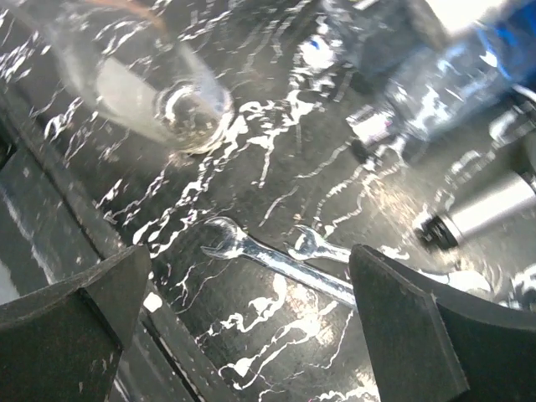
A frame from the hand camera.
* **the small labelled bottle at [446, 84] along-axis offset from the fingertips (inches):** 5.7
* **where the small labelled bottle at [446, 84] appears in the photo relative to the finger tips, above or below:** above
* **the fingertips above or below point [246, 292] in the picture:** above
